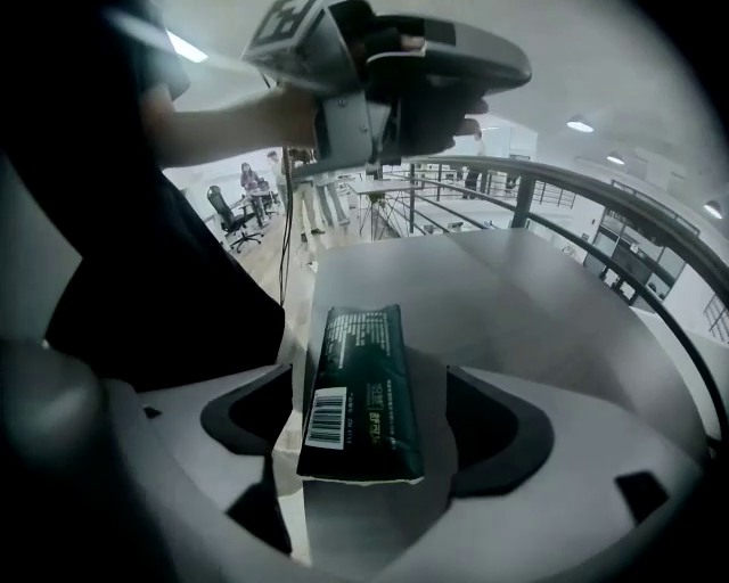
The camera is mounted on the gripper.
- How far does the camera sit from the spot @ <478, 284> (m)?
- approx. 0.34 metres
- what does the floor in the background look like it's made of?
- It looks like light wood or wood-effect flooring.
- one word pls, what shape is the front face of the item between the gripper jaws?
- Rectangular
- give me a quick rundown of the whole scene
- A dark green packet with a barcode sits on a grey surface between two gripper jaws. Someone in dark clothes stands at the left, with an arm reaching across the top and a hand in a grey handheld device. Behind them is a bright, open indoor space with metal railings, an office chair and a few people.
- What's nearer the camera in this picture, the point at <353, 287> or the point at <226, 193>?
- the point at <353, 287>
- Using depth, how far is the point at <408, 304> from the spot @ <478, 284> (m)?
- approx. 0.17 metres
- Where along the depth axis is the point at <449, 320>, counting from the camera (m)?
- approx. 0.28 metres
